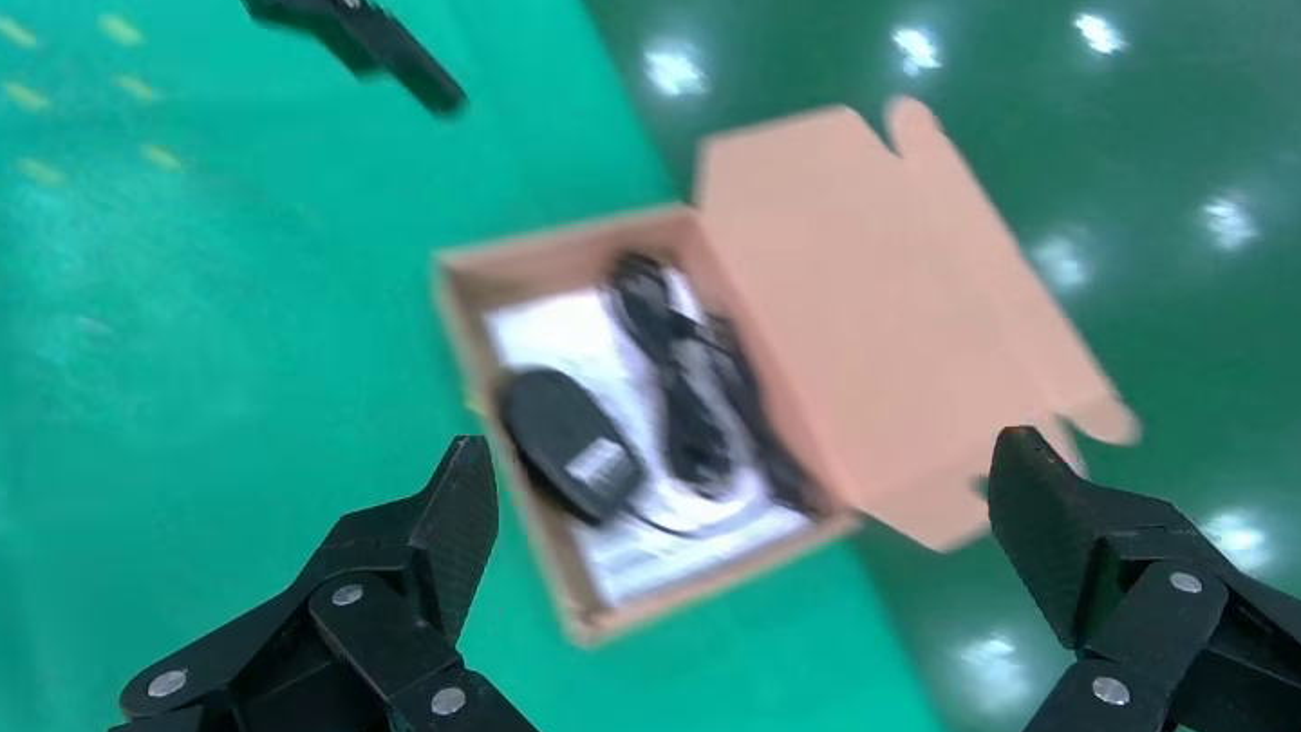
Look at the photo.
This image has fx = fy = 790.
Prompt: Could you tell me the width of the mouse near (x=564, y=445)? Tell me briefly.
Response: The real-world width of the mouse near (x=564, y=445) is close to 6.0 cm.

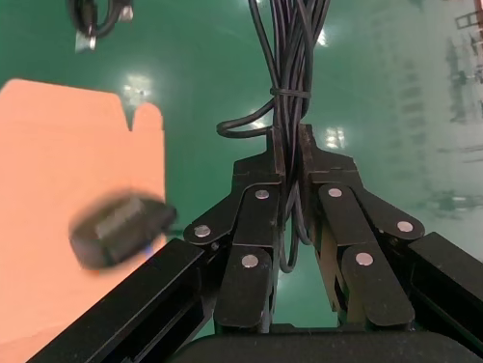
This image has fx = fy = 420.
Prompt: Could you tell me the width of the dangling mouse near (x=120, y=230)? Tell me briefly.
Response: The real-world width of the dangling mouse near (x=120, y=230) is close to 8.6 cm.

